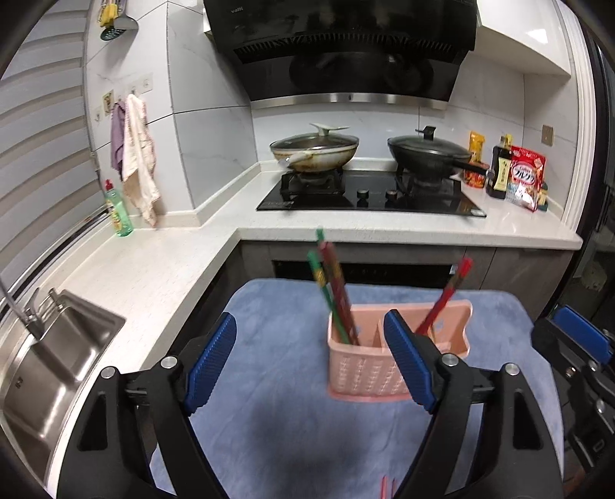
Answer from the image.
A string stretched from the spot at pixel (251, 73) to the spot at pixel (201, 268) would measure 0.802 m.
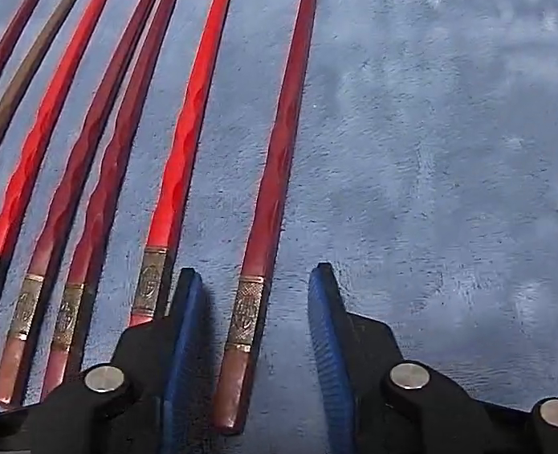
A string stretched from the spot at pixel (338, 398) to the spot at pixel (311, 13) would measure 0.147 m.
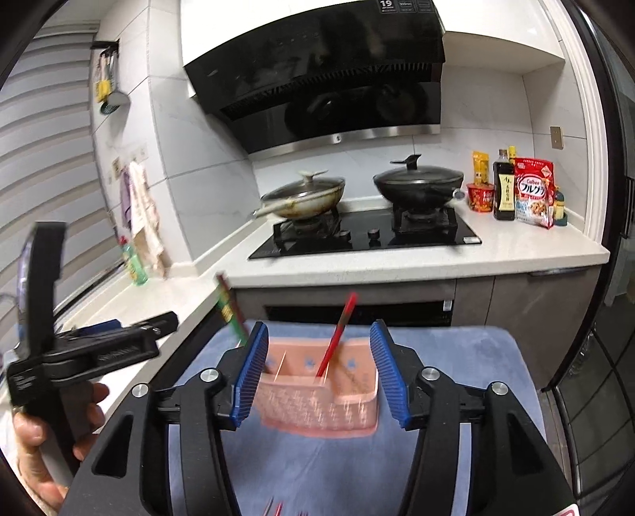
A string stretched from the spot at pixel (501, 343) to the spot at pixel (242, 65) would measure 1.066 m.
